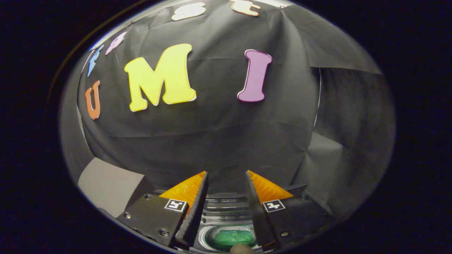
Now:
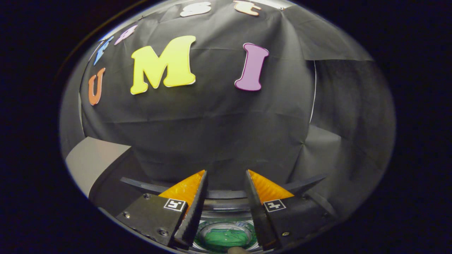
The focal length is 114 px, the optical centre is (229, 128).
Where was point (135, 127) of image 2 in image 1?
[141, 140]
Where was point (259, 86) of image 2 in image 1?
[262, 96]
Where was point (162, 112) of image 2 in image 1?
[166, 126]
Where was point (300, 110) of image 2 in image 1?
[303, 119]
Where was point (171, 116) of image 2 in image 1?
[176, 130]
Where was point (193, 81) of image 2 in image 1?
[194, 97]
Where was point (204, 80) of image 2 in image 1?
[205, 94]
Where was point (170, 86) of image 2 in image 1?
[170, 103]
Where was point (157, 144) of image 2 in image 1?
[165, 156]
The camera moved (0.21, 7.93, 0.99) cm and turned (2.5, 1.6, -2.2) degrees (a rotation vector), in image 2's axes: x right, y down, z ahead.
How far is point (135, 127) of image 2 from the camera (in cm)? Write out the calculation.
Same point in image 1: (141, 140)
Lens distortion: too large to triangulate
Estimated depth: about 43.9 cm
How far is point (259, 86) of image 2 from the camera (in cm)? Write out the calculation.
Same point in image 1: (262, 96)
Lens distortion: too large to triangulate
Estimated depth: about 42.3 cm
